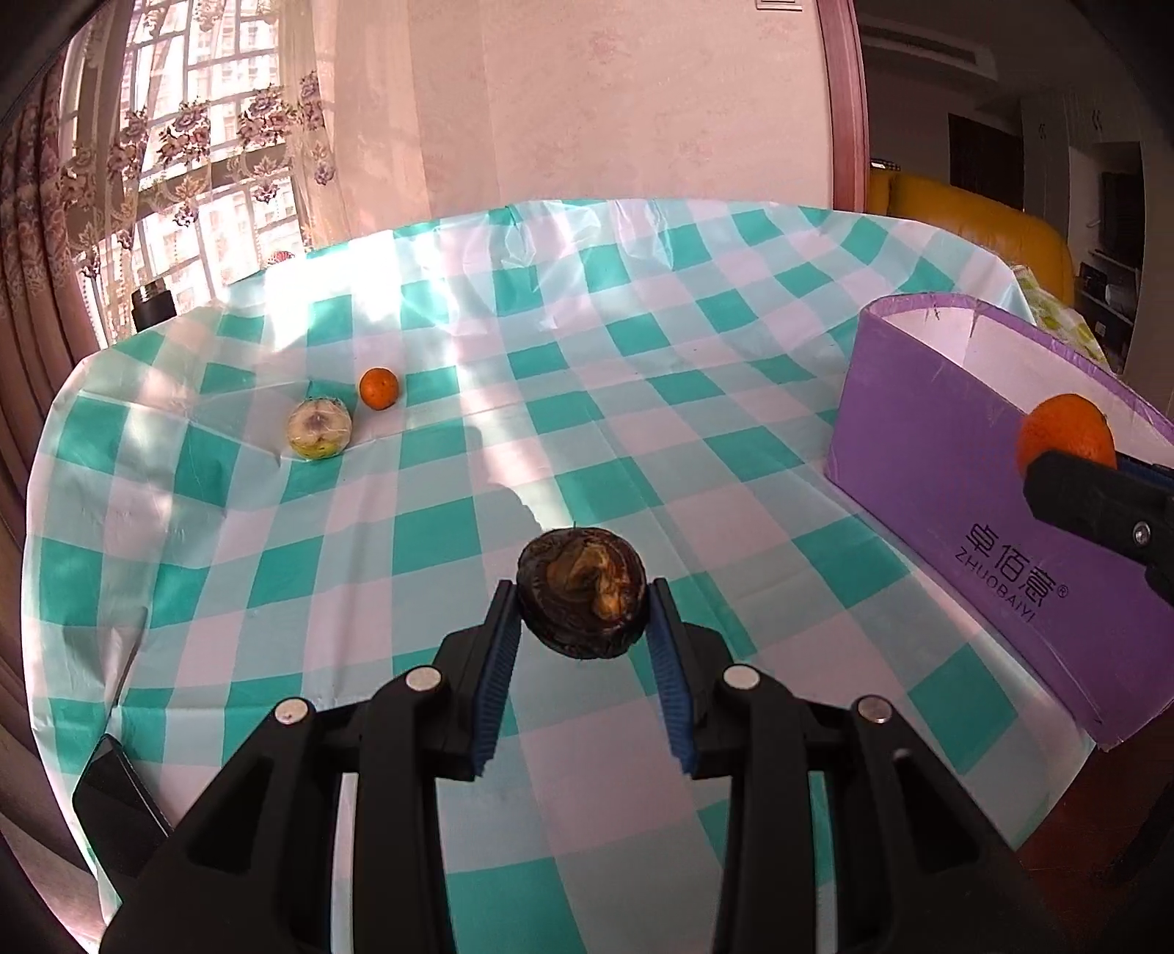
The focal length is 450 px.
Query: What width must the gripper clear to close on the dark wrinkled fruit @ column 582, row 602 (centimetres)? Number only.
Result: 3.3
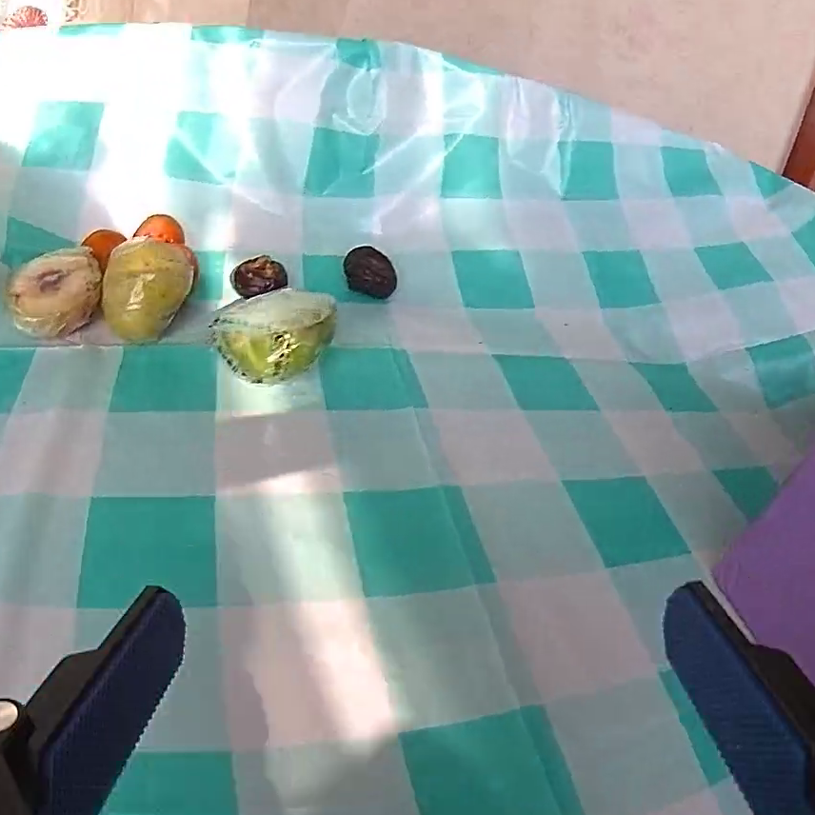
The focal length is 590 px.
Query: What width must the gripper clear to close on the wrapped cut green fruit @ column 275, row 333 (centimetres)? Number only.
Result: 6.3
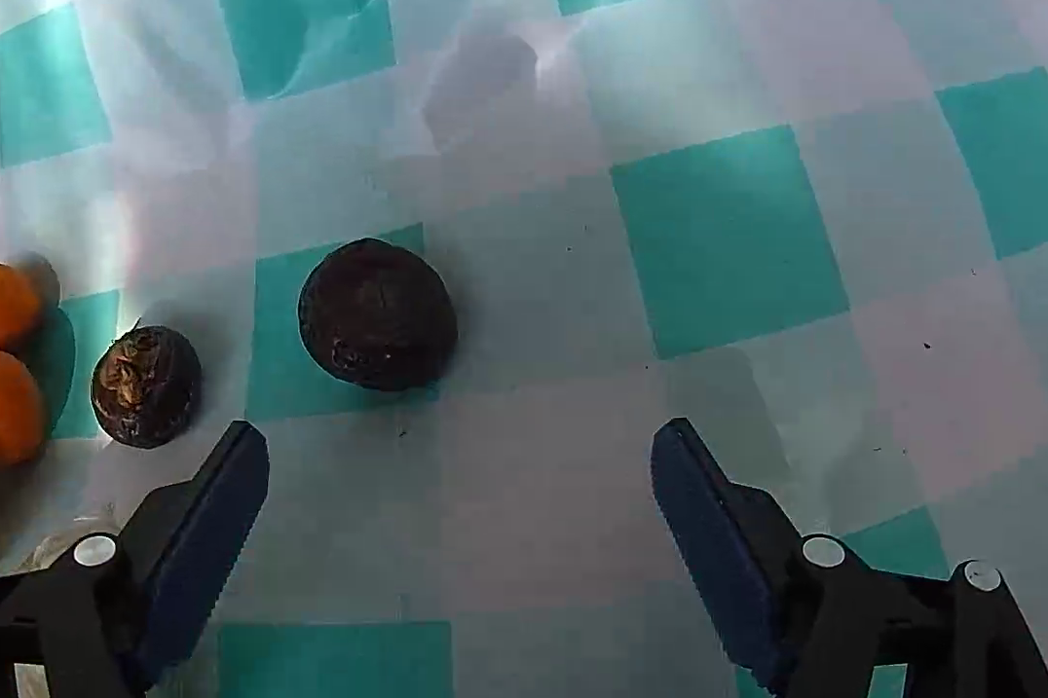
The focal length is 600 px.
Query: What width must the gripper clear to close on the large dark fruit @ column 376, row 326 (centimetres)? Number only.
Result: 4.2
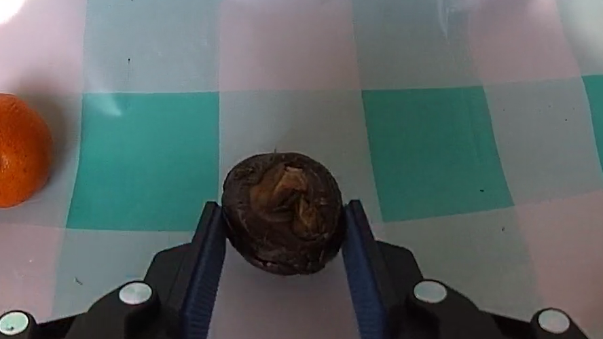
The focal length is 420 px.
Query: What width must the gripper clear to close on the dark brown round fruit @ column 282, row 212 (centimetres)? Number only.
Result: 3.3
